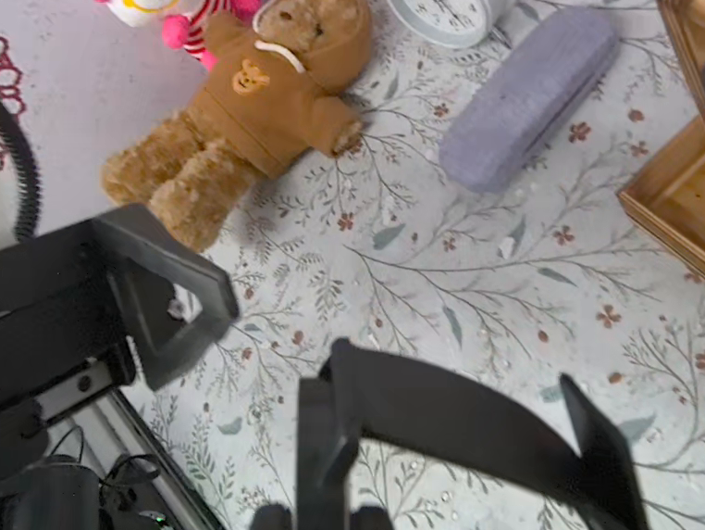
| the grey pouch at pixel column 560, row 60 camera distance | 17.9 inches |
| the grey pouch at pixel column 560, row 60 tip-to-tip length | 6.3 inches |
| the grey pouch at pixel column 560, row 60 width estimate | 2.4 inches |
